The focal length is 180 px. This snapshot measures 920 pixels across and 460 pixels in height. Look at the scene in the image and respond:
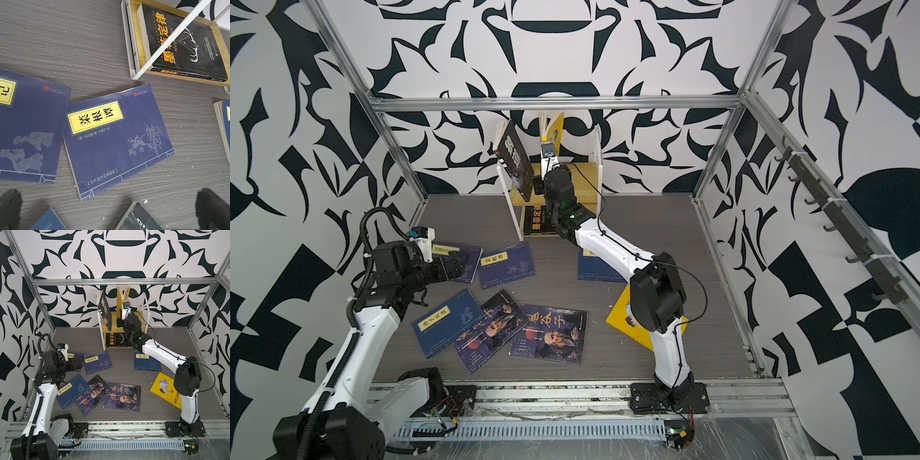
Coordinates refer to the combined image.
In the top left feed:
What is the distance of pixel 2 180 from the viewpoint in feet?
0.766

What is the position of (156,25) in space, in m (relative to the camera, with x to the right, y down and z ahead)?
(0.086, -0.177, 0.373)

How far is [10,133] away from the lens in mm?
240

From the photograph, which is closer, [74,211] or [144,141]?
[74,211]

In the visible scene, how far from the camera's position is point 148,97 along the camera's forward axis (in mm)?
351

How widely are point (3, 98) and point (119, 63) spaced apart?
222 millimetres

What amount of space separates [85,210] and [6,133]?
0.144m

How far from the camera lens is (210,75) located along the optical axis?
15.76 inches

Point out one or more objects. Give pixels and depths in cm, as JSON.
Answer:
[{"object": "yellow title", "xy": [168, 39], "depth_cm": 26.4}]

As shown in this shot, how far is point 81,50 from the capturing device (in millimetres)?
343

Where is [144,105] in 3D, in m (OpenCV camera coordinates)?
(0.054, -0.019, 0.344)

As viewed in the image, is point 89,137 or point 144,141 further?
point 144,141

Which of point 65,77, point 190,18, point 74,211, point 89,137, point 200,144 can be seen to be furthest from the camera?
point 200,144

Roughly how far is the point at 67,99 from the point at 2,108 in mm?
87

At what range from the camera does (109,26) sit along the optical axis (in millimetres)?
394

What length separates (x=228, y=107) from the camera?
43.7cm

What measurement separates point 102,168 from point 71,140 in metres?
0.060

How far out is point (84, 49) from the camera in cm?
34.8
